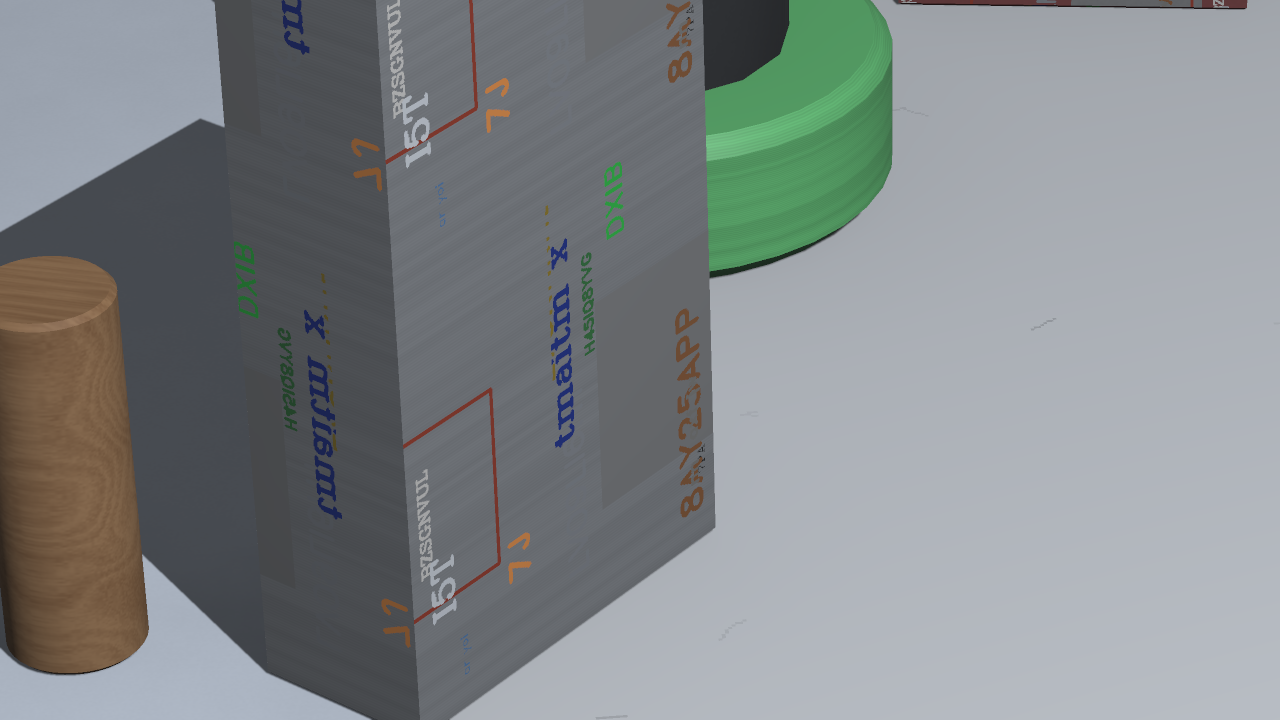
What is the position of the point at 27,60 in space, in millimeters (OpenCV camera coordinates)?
(-145, -71, 1190)

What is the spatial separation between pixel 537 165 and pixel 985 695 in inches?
5.30

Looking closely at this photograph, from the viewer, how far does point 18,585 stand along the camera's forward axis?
0.959 metres

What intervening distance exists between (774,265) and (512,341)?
177 mm

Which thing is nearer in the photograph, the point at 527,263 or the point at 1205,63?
the point at 527,263

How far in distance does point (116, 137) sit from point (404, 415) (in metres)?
0.266

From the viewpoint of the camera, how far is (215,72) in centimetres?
118.2

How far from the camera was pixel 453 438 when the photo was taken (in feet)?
3.027

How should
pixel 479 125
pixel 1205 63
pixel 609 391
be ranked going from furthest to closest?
pixel 1205 63 > pixel 609 391 > pixel 479 125

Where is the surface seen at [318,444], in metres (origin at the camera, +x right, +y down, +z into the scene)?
(-0.059, 0.016, 0.926)

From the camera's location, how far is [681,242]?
96.3cm

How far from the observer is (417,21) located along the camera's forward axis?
0.876 metres

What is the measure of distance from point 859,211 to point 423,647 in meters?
0.211

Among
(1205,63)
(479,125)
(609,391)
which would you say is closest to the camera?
(479,125)

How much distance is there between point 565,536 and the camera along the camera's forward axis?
96.2 centimetres

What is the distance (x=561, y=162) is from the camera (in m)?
0.924

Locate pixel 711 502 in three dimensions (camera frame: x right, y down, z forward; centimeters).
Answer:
(1.4, 2.8, 100.0)

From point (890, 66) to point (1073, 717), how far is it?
0.212 metres

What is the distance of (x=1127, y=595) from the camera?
98.1cm

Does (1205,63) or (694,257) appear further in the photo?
(1205,63)

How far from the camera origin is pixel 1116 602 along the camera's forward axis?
0.979m
